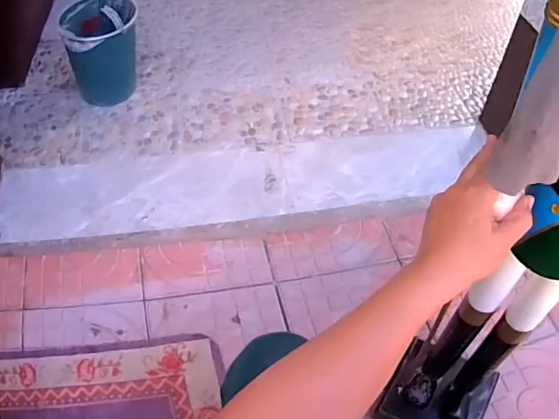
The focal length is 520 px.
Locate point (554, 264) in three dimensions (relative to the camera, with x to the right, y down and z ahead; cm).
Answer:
(29.1, 6.9, 50.0)

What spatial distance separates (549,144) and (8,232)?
4.096ft

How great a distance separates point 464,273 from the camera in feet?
1.30

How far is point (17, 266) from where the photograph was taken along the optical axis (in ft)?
3.67

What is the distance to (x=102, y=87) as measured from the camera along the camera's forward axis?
1.39m

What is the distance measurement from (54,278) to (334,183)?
0.75m

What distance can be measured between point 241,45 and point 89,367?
118.5cm

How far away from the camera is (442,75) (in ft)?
5.46

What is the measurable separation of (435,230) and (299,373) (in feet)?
0.55

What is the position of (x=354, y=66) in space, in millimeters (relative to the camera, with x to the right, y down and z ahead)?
(246, -479, 1674)

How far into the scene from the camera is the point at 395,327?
0.39 m

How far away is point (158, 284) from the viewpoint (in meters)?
1.12

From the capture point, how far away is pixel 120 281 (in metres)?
1.12

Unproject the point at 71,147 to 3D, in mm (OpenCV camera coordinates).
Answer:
(-598, -147, 1373)

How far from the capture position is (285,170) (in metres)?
1.37

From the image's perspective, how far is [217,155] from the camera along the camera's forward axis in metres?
1.39
